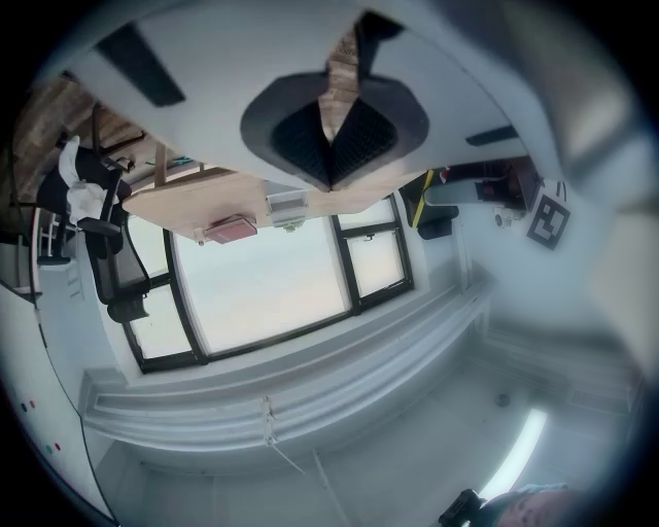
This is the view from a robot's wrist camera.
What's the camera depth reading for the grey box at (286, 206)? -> About 70.1 cm.
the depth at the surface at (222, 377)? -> About 95.9 cm.
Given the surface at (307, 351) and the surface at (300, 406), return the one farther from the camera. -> The surface at (307, 351).
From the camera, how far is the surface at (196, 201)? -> About 46.6 cm.
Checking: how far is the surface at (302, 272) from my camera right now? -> About 154.5 cm.
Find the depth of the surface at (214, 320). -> About 124.1 cm.
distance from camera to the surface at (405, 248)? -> About 189.9 cm.
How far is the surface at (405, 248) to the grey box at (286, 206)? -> About 169.0 cm.
